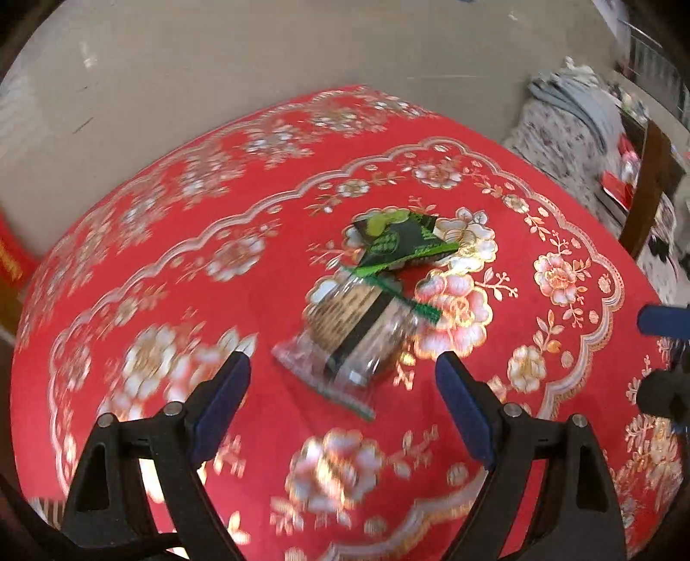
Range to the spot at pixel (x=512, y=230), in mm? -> 185 mm
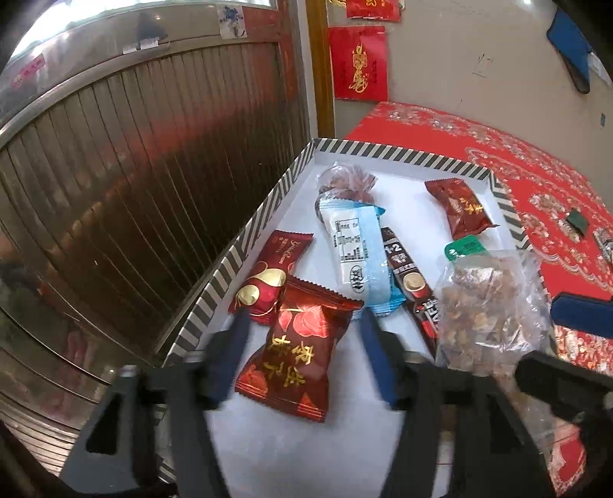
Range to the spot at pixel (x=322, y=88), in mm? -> 585 mm
